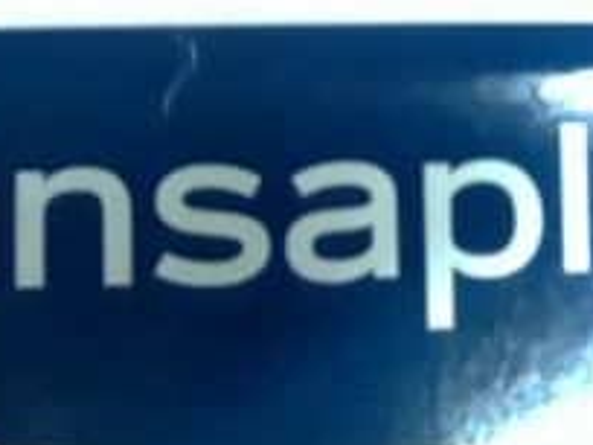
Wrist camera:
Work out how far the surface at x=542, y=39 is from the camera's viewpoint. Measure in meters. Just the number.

0.051

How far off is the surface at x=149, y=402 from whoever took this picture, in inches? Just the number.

2.1

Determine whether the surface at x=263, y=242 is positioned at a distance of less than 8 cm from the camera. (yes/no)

Yes.

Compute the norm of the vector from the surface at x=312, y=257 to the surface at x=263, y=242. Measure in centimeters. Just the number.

0.3

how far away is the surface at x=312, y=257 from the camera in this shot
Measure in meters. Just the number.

0.052

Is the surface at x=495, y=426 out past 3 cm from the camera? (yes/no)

Yes.

